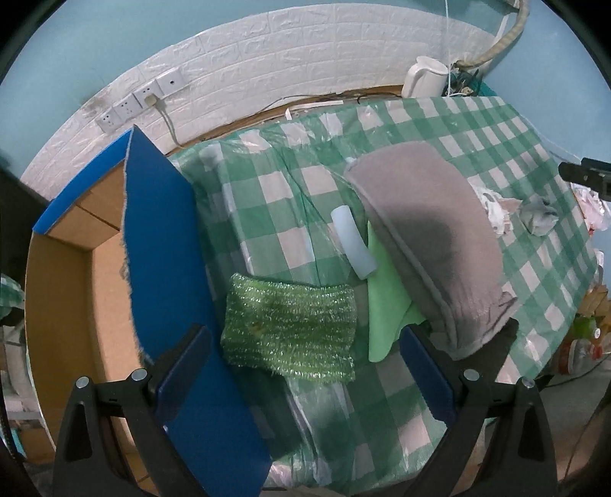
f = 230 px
A ruler laid along the green sponge @ x=290, y=328 would read about 11 cm.
